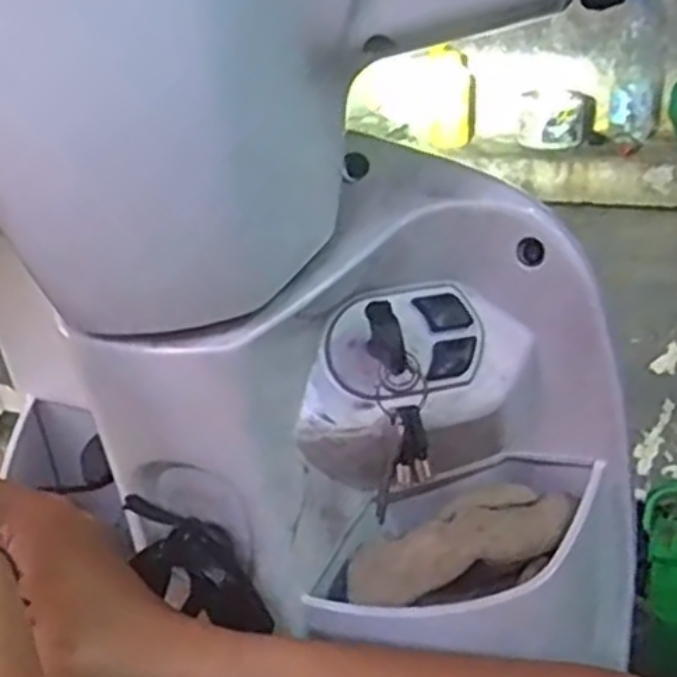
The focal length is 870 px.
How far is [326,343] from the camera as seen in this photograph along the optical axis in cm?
41.4

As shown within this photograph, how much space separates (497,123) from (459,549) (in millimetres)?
1252

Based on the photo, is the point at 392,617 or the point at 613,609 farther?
the point at 613,609

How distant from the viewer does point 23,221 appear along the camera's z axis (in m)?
0.310

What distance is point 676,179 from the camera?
129.5 cm

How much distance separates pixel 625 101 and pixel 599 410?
1120 millimetres

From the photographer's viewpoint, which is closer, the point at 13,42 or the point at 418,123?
the point at 13,42

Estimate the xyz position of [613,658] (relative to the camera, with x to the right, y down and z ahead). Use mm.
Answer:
(172, 199, 537)

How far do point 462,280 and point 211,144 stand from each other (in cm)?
17.4

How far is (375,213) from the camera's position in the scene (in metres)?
0.395

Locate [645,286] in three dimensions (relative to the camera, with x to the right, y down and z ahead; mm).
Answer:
(508, -86, 1452)

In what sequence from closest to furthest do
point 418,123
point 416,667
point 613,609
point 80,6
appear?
point 80,6 → point 416,667 → point 613,609 → point 418,123

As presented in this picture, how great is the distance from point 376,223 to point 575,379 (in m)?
0.136

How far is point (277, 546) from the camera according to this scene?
1.389 feet

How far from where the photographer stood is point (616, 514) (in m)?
0.497

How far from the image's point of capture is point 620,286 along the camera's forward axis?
147.6 cm

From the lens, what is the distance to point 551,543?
0.457 meters

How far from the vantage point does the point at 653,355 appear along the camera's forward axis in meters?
1.531

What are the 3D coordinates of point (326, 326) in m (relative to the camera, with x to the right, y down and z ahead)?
(-0.006, -0.005, 0.413)

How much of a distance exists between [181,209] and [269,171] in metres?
0.034

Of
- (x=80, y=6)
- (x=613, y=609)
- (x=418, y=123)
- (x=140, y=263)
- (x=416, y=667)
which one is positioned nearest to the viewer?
(x=80, y=6)

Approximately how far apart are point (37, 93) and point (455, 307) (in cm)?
21.3
